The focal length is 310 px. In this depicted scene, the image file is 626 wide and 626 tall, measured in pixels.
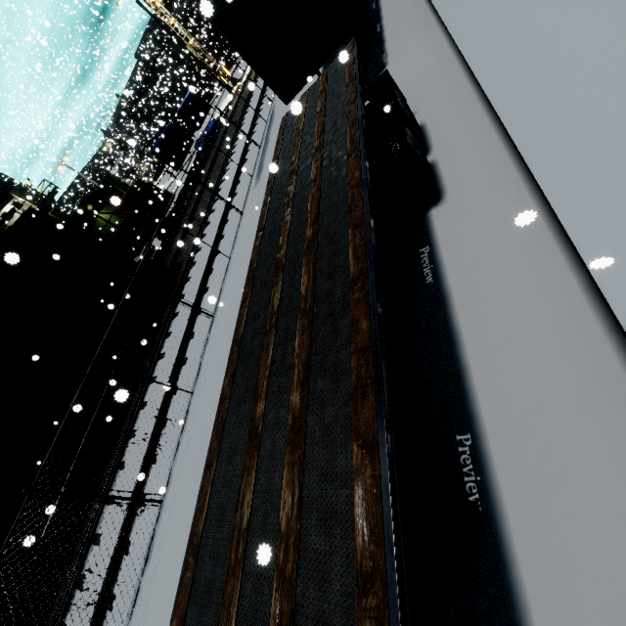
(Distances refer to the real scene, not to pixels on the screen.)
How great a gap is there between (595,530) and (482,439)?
0.90 meters

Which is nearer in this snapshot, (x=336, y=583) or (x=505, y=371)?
(x=336, y=583)

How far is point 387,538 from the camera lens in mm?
1631

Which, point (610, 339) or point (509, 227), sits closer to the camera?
point (610, 339)

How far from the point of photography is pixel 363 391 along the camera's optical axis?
7.01 ft

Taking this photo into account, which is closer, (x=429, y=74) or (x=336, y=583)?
(x=336, y=583)

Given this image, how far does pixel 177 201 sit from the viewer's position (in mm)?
24172

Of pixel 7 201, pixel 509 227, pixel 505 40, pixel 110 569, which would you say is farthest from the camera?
pixel 7 201

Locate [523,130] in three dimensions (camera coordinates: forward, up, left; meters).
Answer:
(3.56, 2.07, -2.40)

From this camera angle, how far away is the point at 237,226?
33.4ft

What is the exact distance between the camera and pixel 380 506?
5.64 ft

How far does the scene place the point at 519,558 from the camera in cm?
240

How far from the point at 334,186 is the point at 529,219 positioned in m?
2.23

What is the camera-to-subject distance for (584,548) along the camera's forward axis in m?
2.19

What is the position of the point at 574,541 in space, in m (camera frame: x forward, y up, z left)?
(2.24, -1.63, -1.87)

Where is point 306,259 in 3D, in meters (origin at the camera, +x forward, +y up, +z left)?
(3.48, 0.59, 0.07)

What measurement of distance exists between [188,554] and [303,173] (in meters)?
4.74

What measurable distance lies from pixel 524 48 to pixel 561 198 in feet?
9.07

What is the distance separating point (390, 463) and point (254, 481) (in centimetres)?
125

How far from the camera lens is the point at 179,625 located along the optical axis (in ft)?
7.90

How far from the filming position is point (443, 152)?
201 inches

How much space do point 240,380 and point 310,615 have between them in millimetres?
2067

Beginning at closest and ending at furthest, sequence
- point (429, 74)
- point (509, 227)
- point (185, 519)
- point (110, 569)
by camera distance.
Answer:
1. point (509, 227)
2. point (185, 519)
3. point (110, 569)
4. point (429, 74)
